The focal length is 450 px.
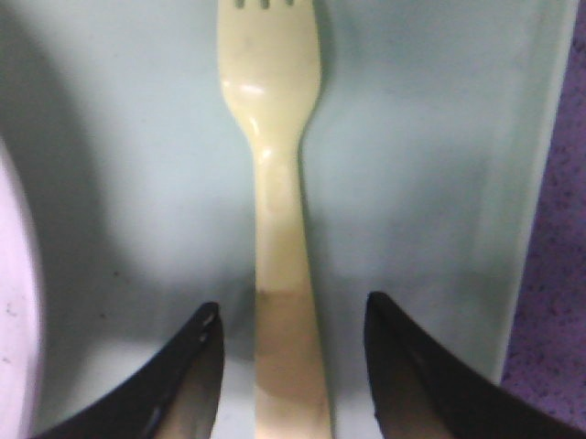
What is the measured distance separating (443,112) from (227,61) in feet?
0.198

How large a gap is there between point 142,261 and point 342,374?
66 millimetres

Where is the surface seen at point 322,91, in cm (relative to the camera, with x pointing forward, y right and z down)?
(12.4, 0.9, -3.2)

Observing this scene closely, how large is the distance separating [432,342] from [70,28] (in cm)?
11.7

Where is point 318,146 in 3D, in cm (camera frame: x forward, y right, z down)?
(12.6, 0.8, -1.7)

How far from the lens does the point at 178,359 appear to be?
0.085 m

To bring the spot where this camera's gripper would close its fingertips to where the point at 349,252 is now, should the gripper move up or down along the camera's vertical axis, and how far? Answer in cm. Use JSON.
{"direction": "up", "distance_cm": 1.9}

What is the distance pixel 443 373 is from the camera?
0.252 ft

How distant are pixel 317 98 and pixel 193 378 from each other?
0.076 meters

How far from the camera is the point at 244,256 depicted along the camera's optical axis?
128mm

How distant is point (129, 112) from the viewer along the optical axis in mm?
122

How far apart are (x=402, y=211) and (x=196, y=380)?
73 millimetres

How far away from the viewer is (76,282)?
126mm

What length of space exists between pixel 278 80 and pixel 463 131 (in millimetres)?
53

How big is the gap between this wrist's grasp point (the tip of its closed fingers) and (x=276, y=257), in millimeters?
21

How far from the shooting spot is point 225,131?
12.4 centimetres

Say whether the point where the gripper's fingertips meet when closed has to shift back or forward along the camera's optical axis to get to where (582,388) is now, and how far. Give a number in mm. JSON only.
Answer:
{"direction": "forward", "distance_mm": 22}

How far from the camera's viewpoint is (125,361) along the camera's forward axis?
12.9 cm

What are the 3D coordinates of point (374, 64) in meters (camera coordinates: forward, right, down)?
(0.124, 0.023, -0.040)

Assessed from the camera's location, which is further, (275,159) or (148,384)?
(275,159)

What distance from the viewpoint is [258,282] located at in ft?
0.411

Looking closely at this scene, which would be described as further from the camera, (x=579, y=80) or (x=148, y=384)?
(x=579, y=80)

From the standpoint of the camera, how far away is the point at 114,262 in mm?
126

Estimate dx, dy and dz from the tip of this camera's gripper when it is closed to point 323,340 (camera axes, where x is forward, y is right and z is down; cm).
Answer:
(1.5, 0.7, 0.6)

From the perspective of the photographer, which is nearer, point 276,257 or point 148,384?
point 148,384
